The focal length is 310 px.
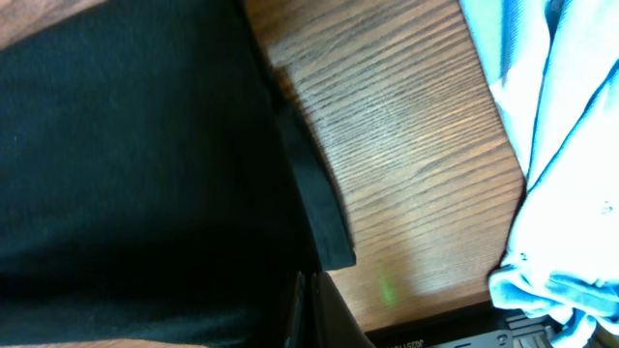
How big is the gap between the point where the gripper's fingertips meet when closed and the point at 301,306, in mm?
21

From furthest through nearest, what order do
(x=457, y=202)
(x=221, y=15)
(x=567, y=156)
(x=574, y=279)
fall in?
(x=574, y=279) → (x=457, y=202) → (x=567, y=156) → (x=221, y=15)

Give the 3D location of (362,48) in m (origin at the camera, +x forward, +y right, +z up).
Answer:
(0.138, 0.025, 0.055)

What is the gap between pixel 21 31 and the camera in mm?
125

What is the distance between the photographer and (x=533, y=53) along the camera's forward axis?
0.429 feet

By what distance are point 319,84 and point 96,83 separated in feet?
0.335

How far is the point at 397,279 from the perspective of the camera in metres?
0.264

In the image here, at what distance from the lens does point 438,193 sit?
20.0cm

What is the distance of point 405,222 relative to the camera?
0.711 feet

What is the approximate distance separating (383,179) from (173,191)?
0.408ft

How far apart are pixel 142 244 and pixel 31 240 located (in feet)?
0.220

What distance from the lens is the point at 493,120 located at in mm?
167

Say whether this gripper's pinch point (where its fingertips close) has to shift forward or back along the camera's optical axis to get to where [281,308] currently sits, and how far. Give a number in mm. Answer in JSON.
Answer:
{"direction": "back", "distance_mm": 27}

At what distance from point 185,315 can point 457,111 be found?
0.218 metres

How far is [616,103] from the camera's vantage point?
14.4 cm

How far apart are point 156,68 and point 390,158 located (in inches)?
5.03

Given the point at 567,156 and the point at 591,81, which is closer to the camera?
the point at 591,81

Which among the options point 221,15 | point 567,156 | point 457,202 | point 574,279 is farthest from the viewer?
point 574,279

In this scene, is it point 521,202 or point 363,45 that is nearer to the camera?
point 363,45

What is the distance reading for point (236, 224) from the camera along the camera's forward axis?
195mm

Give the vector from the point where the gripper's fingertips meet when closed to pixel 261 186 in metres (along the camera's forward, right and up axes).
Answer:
(0.086, -0.026, 0.027)

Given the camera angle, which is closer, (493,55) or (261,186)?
(493,55)

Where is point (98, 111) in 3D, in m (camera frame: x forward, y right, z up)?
(0.151, -0.101, 0.030)

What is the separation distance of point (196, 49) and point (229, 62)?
0.57 inches

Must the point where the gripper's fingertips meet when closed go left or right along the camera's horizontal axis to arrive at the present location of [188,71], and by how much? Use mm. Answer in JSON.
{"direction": "left", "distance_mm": 53}

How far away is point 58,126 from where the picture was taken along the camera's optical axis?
155 mm

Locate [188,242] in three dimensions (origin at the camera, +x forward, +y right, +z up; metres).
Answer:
(0.203, -0.077, -0.045)
